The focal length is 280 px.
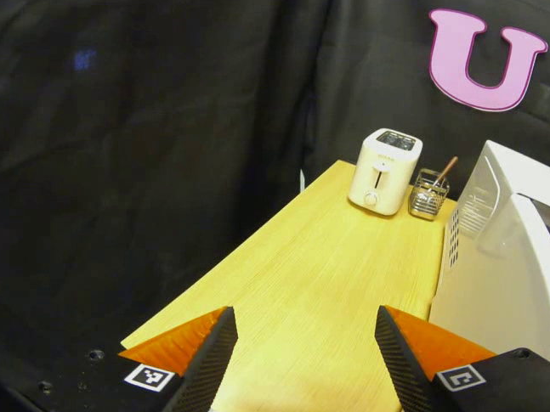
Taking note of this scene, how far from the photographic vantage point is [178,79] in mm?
399

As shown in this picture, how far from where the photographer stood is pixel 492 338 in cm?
15.3

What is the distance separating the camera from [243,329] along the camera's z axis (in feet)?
1.077

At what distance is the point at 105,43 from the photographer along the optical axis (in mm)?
268

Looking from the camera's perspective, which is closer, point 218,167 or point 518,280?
point 518,280

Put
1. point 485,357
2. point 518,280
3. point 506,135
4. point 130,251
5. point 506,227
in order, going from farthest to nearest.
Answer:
1. point 506,135
2. point 130,251
3. point 506,227
4. point 518,280
5. point 485,357

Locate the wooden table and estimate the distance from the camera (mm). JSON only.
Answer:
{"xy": [309, 290], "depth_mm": 397}

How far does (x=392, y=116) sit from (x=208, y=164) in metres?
0.559

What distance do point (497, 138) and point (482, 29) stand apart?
36.9cm

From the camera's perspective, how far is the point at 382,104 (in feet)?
2.354

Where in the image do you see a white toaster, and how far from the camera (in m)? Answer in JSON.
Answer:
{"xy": [385, 172], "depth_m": 0.524}

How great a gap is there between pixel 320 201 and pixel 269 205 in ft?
1.023

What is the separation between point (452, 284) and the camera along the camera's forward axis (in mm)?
327

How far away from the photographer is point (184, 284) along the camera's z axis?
57.8 centimetres

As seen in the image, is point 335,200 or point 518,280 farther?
point 335,200

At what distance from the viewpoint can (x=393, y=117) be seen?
0.718 meters

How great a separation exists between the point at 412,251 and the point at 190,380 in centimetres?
51.1

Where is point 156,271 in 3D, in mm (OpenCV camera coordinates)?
(-243, 152, 505)

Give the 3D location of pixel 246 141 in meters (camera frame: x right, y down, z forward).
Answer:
(-0.066, -0.160, 0.581)
